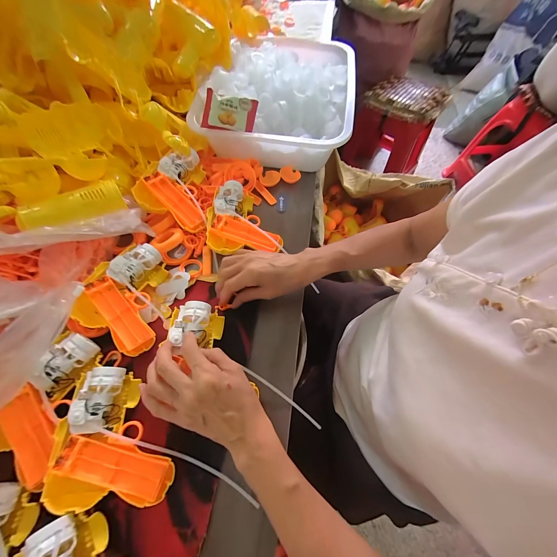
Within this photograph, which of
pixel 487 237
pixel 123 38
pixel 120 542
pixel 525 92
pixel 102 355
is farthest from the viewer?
pixel 525 92

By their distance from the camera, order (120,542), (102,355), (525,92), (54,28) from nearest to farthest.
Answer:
(120,542)
(102,355)
(54,28)
(525,92)

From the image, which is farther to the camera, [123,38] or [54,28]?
[123,38]

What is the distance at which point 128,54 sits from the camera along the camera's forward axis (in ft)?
1.657

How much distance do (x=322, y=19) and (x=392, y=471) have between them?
1.282 metres

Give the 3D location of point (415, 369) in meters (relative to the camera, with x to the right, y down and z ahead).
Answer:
(0.132, 0.088, 0.241)

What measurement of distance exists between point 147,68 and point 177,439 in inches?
25.79

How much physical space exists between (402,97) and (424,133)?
0.727ft

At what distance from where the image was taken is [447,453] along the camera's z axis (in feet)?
0.623

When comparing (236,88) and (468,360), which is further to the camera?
(236,88)

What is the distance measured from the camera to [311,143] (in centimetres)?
41.7

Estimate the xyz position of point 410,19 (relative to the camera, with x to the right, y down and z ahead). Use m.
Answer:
(0.592, -1.163, 1.125)

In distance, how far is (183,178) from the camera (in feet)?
1.417

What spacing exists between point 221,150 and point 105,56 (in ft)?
0.768

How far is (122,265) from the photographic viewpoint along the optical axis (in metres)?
0.357

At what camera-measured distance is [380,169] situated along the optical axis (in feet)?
5.340

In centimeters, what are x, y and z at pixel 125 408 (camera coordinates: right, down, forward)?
(-18.2, 15.4, 29.7)

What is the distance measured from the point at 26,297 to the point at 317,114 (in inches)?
21.15

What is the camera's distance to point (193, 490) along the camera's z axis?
27.4cm

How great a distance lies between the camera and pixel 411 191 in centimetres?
79.8

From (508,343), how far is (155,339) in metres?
0.370

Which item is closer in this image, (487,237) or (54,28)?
(487,237)

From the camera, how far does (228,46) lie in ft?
1.712
